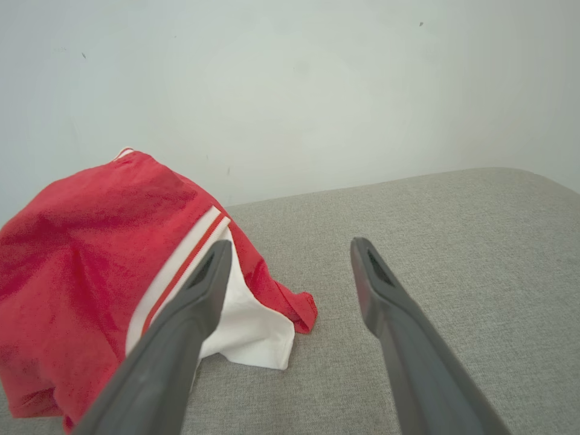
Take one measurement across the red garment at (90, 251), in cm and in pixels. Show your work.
Physical span ≈ 14.8 cm
Opposite edges: (1, 379), (155, 160)
Span in pixels = √((155 - 1)² + (379 - 160)²) = 268 px
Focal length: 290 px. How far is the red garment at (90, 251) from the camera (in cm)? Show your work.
Distance from the camera = focal length × physical span / span in pixels = 290 × 14.8 / 268 = 16.0 cm
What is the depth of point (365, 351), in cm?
20.6
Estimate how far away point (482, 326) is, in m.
0.208
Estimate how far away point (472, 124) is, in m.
0.558
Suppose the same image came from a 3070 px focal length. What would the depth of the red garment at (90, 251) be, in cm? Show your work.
Distance from the camera = focal length × physical span / span in pixels = 3070 × 14.8 / 268 = 169.5 cm
